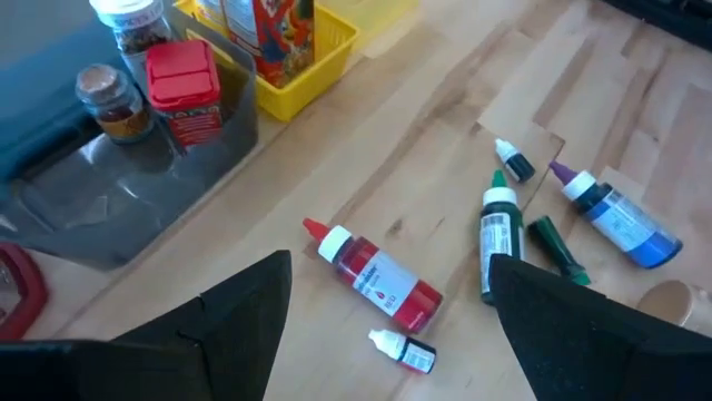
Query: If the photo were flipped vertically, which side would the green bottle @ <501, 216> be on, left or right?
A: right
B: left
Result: A
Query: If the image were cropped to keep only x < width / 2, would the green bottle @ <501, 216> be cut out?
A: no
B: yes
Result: B
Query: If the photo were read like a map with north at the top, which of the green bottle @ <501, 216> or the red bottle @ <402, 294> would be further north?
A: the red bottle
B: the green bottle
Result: B
